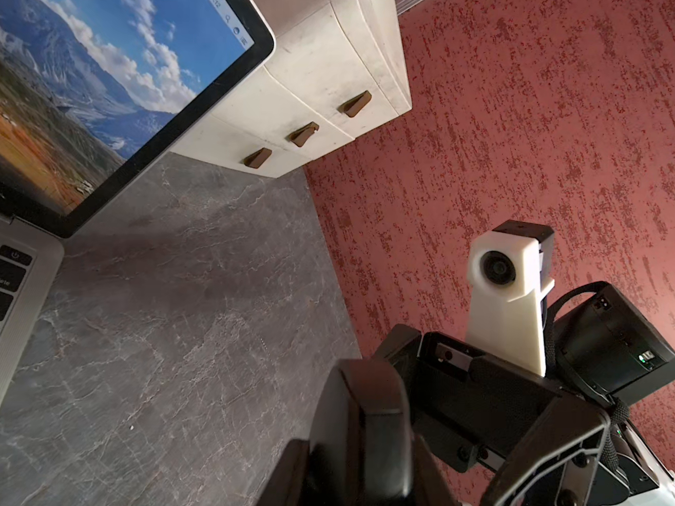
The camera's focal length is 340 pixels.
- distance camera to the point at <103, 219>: 12.1 inches
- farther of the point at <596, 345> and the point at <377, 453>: The point at <596, 345>
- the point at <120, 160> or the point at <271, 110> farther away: The point at <271, 110>
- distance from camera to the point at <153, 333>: 12.4 inches
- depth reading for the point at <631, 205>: 22.7 inches
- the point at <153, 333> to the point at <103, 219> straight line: 4.0 inches
